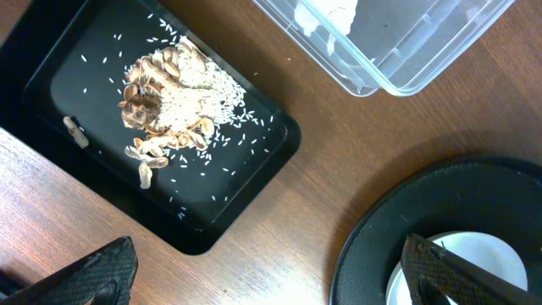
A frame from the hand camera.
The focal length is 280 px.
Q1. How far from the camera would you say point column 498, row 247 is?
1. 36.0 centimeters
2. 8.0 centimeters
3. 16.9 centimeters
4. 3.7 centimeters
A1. 1

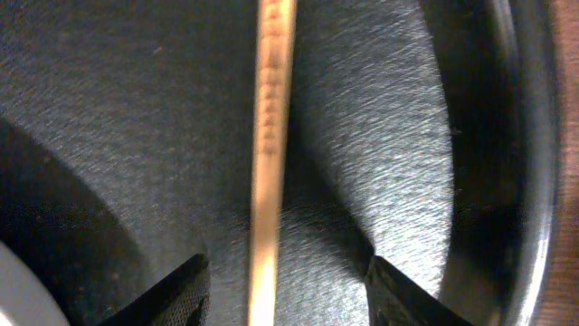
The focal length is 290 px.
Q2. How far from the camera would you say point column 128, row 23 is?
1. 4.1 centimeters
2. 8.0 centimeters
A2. 2

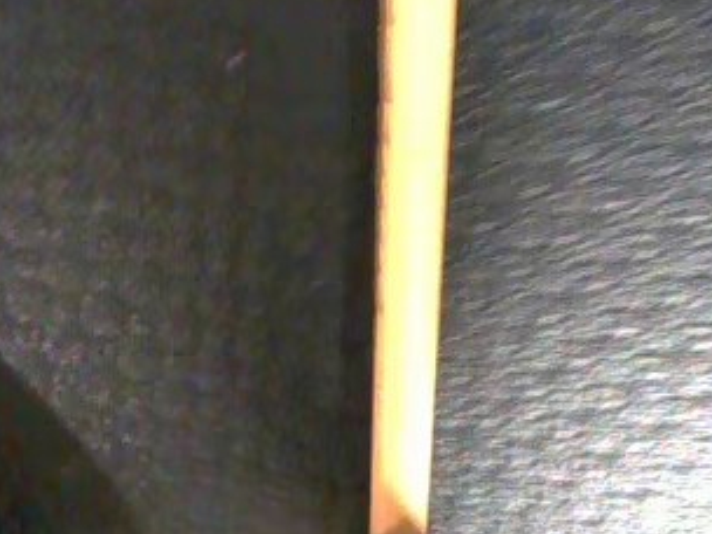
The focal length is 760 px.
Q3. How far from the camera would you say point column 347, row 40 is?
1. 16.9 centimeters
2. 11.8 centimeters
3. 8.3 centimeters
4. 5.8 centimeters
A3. 3

